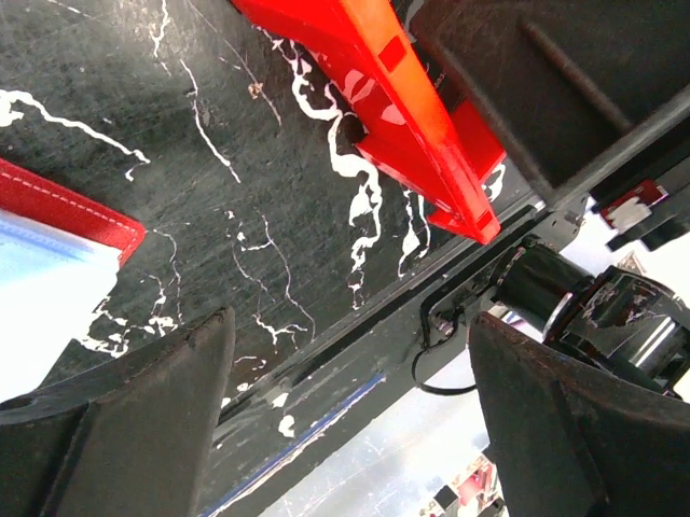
In three-dimensional space, how far apart are the spot at pixel (40, 124) and the spot at pixel (110, 155)?

0.9 inches.

delta depth the spot at pixel (251, 123) vs the spot at pixel (40, 124)?
A) 0.4 inches
B) 0.9 inches
C) 1.7 inches

C) 1.7 inches

Please determine how far apart the spot at pixel (251, 123) and the spot at pixel (467, 232) are.
A) 1.6 inches
B) 3.8 inches
C) 2.5 inches

B) 3.8 inches

distance from camera to the spot at pixel (644, 336)?
A) 25.3 inches
B) 11.6 inches

B) 11.6 inches

